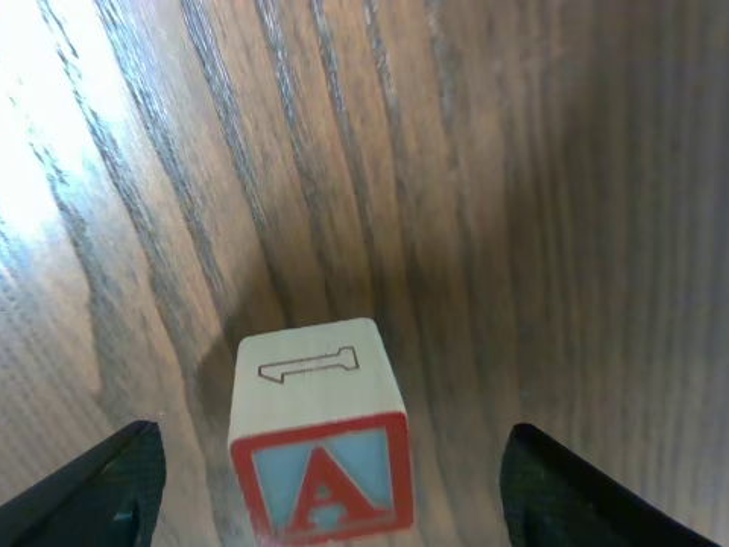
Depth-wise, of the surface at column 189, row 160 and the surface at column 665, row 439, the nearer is the surface at column 189, row 160.
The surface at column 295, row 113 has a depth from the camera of 8.7 cm.
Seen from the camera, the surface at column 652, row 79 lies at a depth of 9.6 cm.
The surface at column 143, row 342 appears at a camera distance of 10.1 cm.
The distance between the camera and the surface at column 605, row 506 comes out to 6.5 cm.
